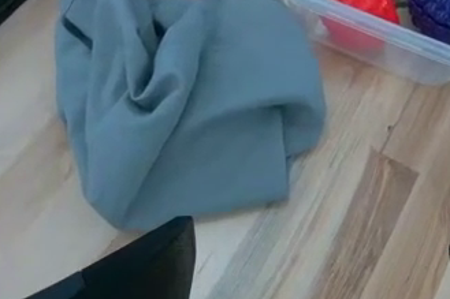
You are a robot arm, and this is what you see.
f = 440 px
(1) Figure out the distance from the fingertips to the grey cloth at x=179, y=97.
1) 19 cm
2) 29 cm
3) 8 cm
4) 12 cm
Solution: 1)
